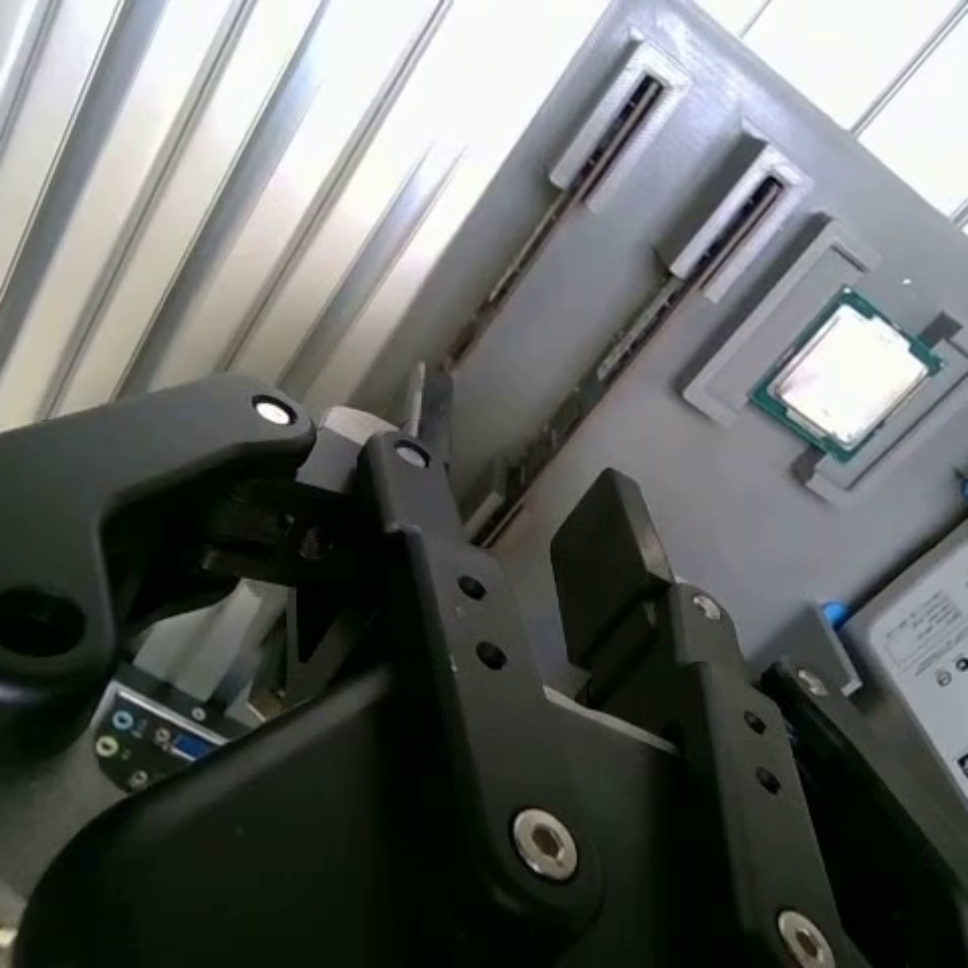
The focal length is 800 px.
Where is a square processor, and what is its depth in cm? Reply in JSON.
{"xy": [852, 372], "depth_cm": 21.1}
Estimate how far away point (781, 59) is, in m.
0.19
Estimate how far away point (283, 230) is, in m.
0.22
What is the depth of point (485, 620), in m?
0.09
